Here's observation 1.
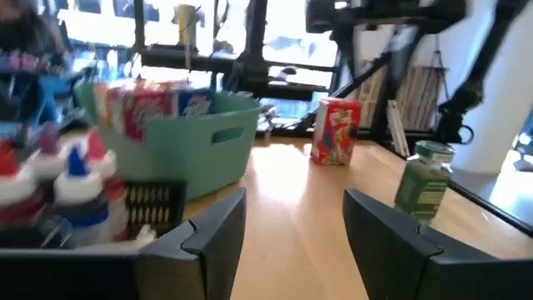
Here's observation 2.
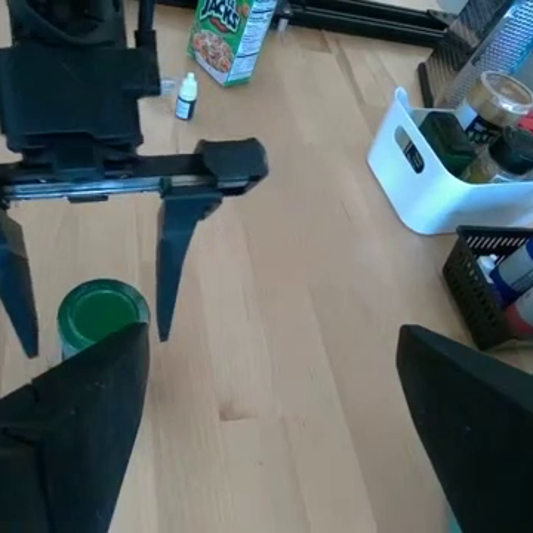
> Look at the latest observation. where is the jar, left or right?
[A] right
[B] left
B
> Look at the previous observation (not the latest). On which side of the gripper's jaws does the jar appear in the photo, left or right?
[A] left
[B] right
B
